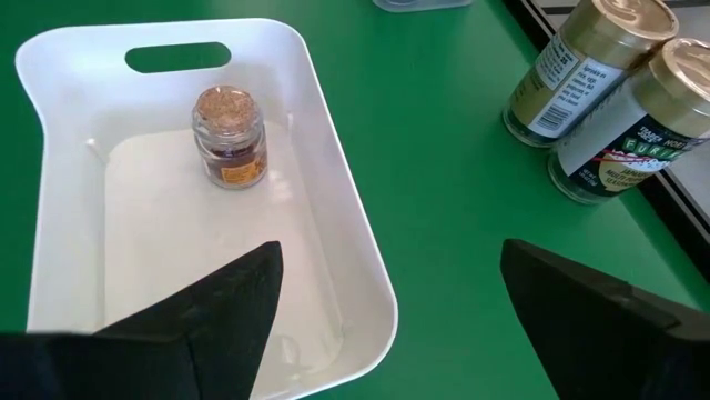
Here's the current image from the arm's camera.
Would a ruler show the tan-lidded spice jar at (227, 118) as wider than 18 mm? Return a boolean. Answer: true
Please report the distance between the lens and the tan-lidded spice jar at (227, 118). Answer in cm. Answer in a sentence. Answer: The tan-lidded spice jar at (227, 118) has a depth from the camera of 19.6 cm.
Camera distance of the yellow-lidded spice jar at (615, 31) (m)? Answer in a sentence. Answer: The z-distance from the camera to the yellow-lidded spice jar at (615, 31) is 0.216 m.
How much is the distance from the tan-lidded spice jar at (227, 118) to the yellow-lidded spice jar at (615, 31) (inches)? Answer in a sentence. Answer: The vector from the tan-lidded spice jar at (227, 118) to the yellow-lidded spice jar at (615, 31) has a length of 9.3 in.
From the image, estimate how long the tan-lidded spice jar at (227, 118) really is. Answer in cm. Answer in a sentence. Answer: From one end to the other, the tan-lidded spice jar at (227, 118) is roughly 6.2 cm.
